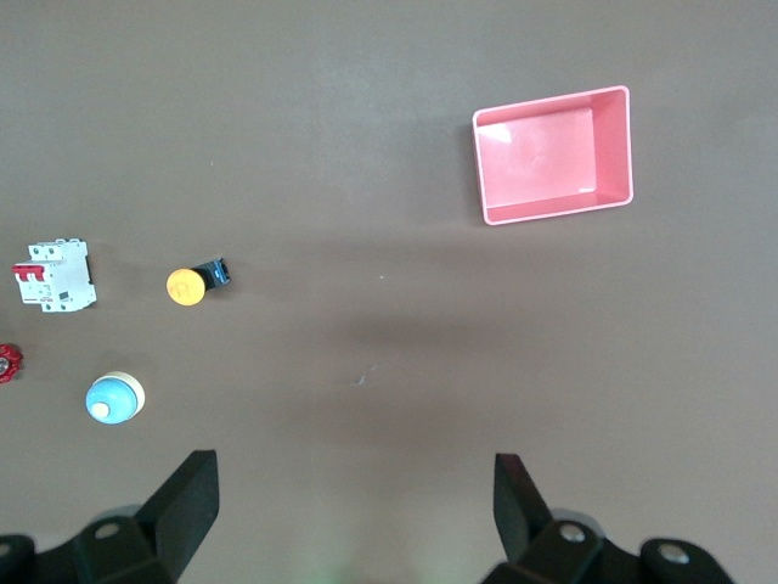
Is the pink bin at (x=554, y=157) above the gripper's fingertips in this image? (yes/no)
Yes.
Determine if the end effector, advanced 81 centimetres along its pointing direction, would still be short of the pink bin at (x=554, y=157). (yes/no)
No.
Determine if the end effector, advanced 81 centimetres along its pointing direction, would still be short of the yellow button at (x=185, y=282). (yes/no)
No.
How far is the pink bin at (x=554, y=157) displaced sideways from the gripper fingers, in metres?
Right by 0.191 metres.
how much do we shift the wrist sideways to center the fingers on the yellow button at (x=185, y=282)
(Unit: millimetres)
Left by 199 millimetres.
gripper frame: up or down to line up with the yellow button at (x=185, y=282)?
Up.
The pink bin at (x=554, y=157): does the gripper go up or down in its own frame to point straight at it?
Up.
